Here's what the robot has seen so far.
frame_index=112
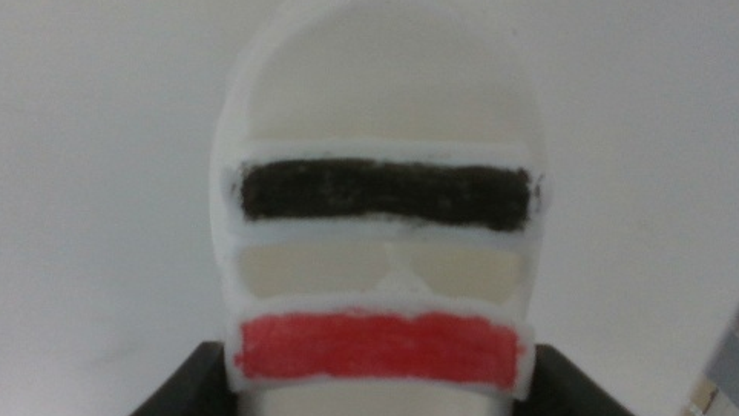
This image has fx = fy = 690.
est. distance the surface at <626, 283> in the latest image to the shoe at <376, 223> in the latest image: 15 cm.
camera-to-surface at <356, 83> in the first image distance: 10 cm.
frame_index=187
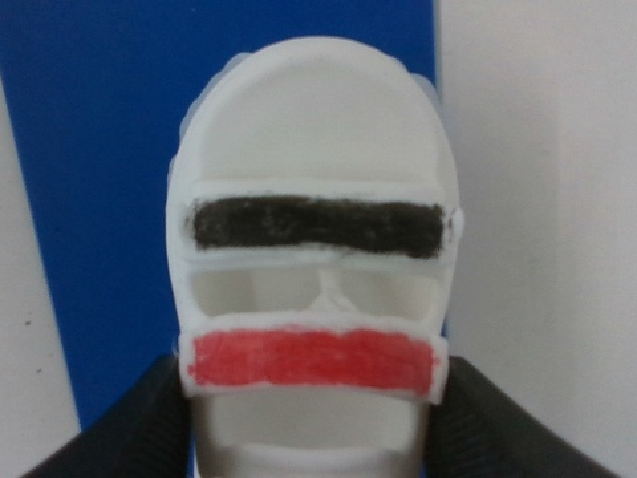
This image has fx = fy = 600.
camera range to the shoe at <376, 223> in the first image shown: 9 cm.
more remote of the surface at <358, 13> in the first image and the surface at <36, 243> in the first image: The surface at <36, 243> in the first image.
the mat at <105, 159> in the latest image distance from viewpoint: 14 cm.
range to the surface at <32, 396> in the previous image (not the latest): 21 cm.
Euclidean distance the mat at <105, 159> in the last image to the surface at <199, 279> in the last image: 6 cm.
